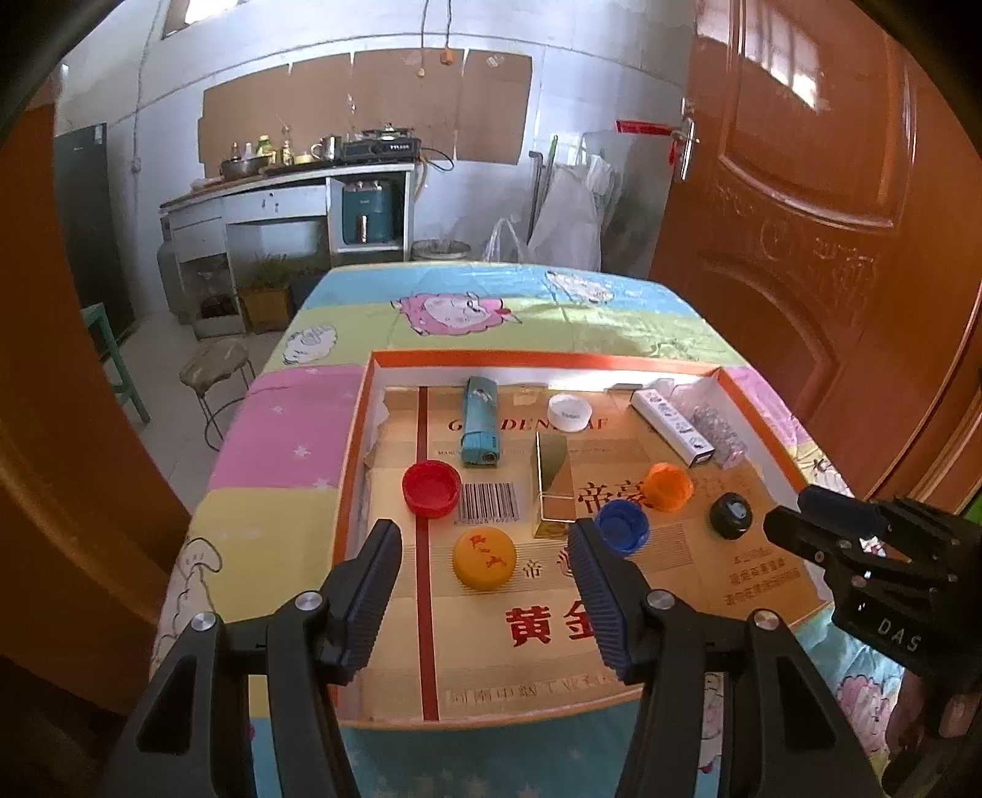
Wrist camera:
1. With respect to the gold box at 554,485, is the shallow cardboard tray at 357,444 on the right or the left as seen in the photo?
1) right
2) left
2
2. If the black cap at 729,515 stays put, which way does the stool at 215,368 go to reach it, right or left?
1) left
2) right
2
3. left or right: which way does the blue cap at 623,527 go to reach the stool at 215,368?
1) left
2) right
1
4. The stool at 215,368: which way does the yellow cap at 485,560 have to move to get there, right or left?
1) right
2) left
2
